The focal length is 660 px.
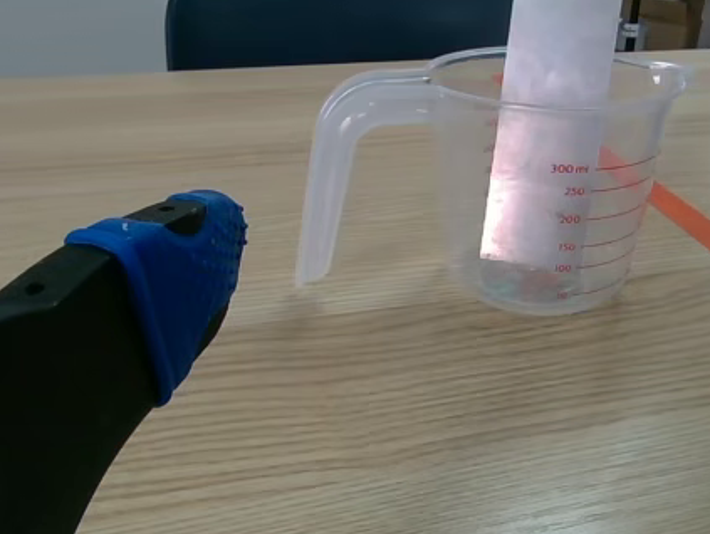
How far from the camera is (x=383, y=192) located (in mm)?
359

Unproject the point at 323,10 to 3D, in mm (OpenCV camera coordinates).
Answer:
(-35, -283, 722)

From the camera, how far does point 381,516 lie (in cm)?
17.9

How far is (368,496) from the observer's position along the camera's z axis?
184 mm

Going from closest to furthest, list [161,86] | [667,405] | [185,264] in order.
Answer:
[185,264] → [667,405] → [161,86]

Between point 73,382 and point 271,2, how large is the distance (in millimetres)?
702

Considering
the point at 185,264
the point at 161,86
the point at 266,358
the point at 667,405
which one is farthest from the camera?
the point at 161,86

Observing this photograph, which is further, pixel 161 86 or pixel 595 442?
pixel 161 86

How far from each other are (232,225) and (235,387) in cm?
12.1

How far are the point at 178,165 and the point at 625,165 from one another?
272 mm

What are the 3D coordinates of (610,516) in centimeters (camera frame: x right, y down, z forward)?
(6.8, 6.7, 17.2)

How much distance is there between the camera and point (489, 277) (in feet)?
0.80

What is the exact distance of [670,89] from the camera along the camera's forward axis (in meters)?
0.22

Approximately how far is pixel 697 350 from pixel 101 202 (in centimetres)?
29.3

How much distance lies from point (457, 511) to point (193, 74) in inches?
19.33

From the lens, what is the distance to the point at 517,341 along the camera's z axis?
0.788 ft

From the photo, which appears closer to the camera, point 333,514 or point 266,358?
point 333,514

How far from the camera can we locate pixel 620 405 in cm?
20.8

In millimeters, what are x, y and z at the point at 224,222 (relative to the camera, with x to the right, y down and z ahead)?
(-22, -8, 113)

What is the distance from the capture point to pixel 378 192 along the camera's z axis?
359 millimetres

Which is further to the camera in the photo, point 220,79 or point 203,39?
point 203,39

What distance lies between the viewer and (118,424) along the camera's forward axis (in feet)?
0.31
